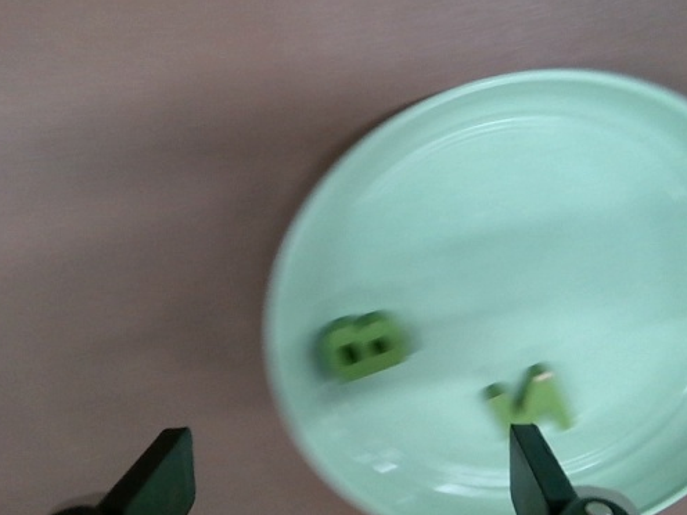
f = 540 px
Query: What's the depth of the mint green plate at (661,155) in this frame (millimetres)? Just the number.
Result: 187
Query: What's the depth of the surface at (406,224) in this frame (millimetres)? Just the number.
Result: 208
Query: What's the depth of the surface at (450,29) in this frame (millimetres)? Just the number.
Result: 187
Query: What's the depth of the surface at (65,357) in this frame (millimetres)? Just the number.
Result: 242
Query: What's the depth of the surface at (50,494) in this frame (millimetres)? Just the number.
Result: 267
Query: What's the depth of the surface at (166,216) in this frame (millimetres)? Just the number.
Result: 218
